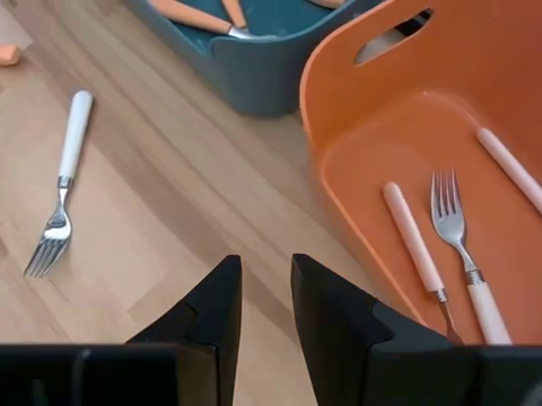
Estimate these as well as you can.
Query: If you kept only the pixel columns with index below width / 2, would the part of the orange bin located at 509,68 still be visible?
Result: no
Query: Would the orange bin located at 509,68 be on the right or left hand side of a person looking over the camera's shoulder?
Result: right
